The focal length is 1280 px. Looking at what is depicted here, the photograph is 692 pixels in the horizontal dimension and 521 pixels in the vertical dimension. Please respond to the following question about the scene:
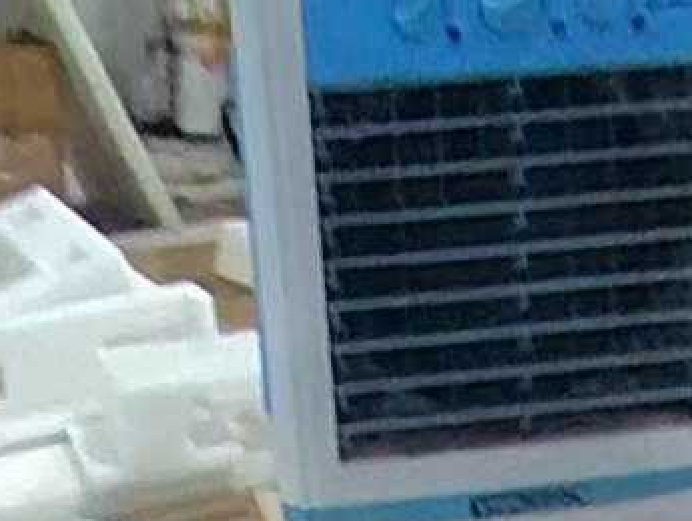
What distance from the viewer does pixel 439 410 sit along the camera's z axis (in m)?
1.183

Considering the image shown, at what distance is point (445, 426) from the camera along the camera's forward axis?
1.185 metres

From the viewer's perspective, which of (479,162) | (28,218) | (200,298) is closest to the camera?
(479,162)

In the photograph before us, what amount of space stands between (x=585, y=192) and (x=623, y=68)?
11.6cm

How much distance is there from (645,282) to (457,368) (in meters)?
0.192

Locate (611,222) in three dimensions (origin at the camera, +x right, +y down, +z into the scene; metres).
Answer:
(0.241, -0.035, 1.157)

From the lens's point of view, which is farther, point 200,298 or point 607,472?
point 200,298

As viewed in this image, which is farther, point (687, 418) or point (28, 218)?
point (28, 218)

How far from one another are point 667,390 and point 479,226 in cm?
24.4

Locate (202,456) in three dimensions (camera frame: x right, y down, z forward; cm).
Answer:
(-25.5, 34.7, 226.5)

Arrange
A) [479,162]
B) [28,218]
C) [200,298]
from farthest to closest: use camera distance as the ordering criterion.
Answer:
[28,218] → [200,298] → [479,162]

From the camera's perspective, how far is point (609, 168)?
115.2 centimetres

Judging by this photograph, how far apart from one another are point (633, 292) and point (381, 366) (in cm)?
24.4

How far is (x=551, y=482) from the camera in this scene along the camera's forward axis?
3.979 ft

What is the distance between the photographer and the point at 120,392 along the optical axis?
93.30 inches

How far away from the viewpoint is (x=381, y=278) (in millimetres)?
1163

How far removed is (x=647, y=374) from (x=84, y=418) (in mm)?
1439

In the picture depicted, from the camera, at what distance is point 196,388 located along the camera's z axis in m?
2.452

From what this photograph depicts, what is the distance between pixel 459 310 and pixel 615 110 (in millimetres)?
228

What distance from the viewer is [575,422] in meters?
1.200

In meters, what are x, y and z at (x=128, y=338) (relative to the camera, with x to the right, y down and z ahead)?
(-0.405, 0.146, 2.400)

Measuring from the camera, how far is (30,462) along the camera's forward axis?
2.371 m

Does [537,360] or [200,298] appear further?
[200,298]
